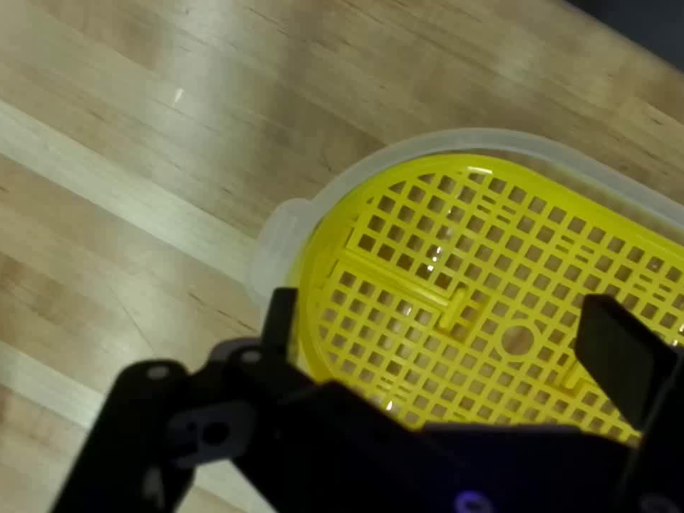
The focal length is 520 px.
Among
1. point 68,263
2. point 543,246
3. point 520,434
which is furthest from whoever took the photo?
point 68,263

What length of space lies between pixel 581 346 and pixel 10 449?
340 mm

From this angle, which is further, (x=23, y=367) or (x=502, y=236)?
(x=23, y=367)

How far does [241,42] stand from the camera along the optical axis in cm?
26.6

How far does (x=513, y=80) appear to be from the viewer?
0.848ft

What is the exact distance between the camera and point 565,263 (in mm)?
256

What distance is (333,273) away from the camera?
0.878ft

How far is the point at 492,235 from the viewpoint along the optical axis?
0.26m

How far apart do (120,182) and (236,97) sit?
8.0cm

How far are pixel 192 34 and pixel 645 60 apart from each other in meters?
0.22

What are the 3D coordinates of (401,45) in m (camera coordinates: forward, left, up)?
(0.260, -0.030, 0.105)

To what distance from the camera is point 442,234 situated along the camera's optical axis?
261 mm

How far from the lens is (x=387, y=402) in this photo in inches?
11.06

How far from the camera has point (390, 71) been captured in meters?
0.26

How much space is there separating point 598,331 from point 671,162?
15.9 centimetres

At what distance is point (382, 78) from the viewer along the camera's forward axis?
26.4cm

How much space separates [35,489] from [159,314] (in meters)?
0.15

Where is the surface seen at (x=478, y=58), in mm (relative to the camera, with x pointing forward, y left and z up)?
(258, -67, 98)

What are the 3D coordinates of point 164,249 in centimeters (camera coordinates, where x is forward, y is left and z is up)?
(29.3, 9.9, 0.4)

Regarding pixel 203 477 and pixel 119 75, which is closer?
pixel 119 75

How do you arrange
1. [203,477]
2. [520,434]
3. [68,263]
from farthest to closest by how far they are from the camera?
[203,477], [68,263], [520,434]

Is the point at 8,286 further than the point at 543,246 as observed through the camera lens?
Yes

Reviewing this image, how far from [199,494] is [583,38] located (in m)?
0.34
